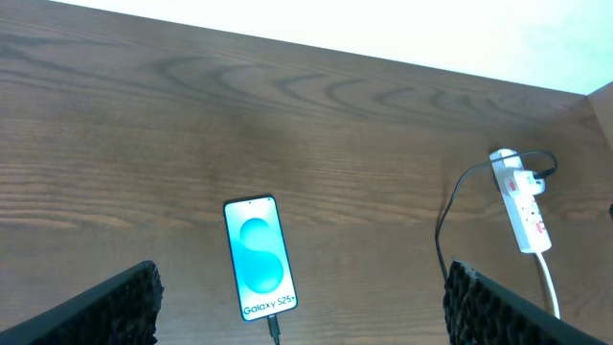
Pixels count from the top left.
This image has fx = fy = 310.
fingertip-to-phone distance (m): 0.345
